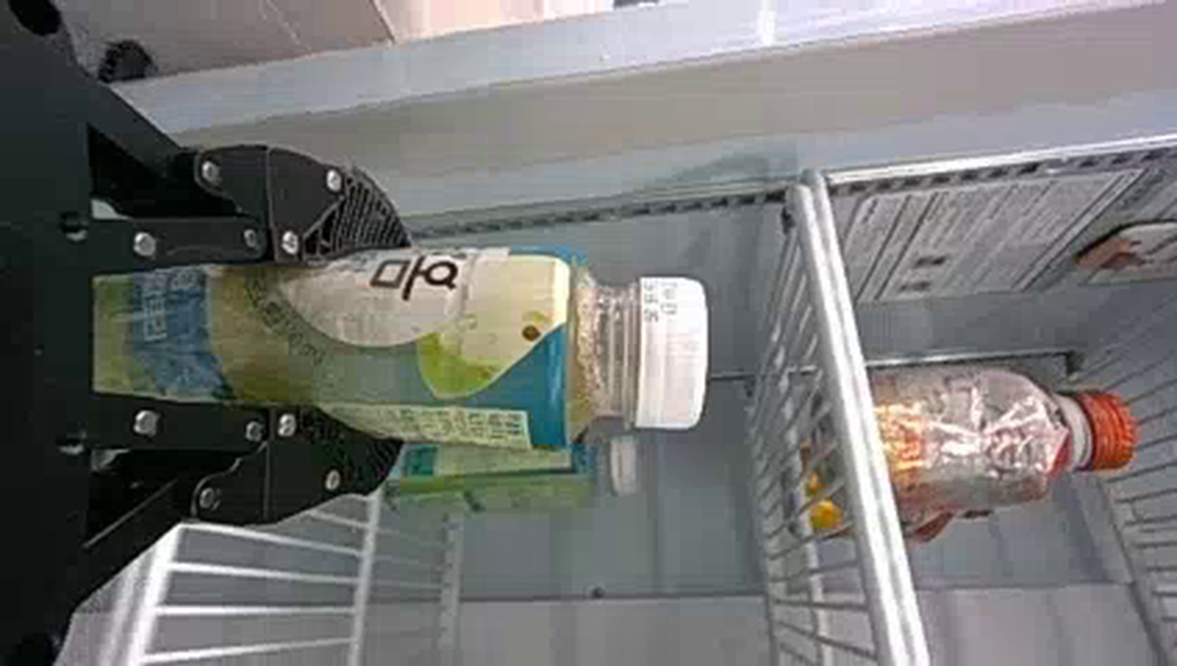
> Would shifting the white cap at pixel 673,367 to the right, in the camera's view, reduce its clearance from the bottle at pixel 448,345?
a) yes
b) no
b)
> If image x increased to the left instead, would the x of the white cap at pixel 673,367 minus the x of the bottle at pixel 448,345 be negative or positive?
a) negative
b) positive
a)
